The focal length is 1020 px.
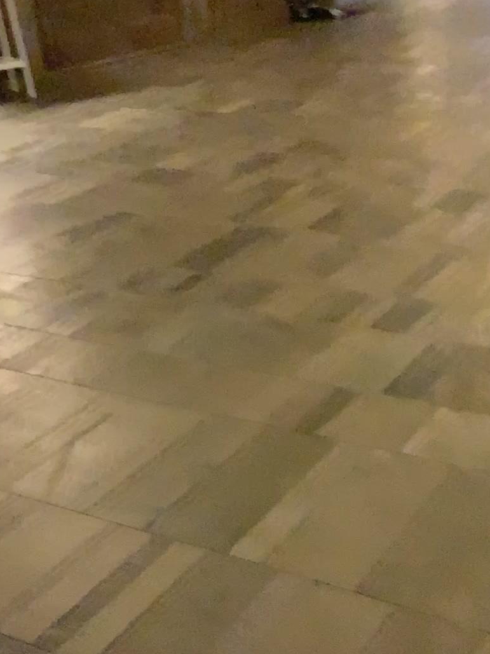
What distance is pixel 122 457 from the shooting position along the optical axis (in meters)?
2.94

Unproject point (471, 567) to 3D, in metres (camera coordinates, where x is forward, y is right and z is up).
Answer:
(2.30, 0.52, -0.56)

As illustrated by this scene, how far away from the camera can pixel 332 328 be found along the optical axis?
3635 mm

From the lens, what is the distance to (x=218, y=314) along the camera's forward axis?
3846 mm

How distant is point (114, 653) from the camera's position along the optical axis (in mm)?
2160

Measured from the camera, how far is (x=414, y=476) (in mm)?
2698

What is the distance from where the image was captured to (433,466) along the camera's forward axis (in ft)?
8.95

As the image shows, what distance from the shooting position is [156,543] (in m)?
2.52

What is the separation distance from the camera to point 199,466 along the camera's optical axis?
2.85 m

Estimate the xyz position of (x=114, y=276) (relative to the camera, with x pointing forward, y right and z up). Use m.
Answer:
(4.36, -0.55, 0.21)

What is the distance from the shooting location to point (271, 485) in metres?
2.71
